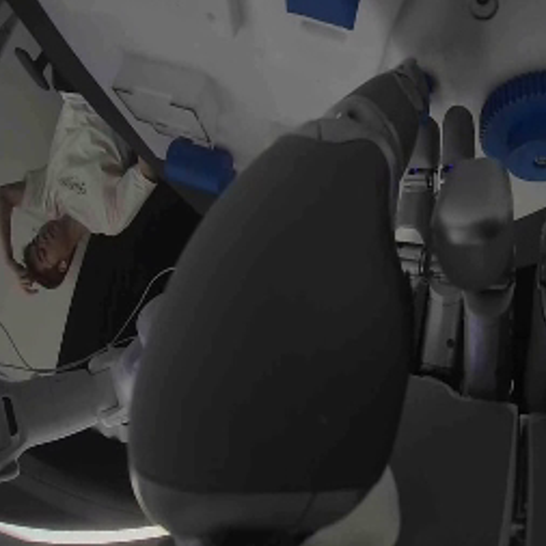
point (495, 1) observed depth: 4.9 cm
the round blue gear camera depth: 7.5 cm
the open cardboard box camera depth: no open cardboard box in view
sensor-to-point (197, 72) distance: 16.3 cm
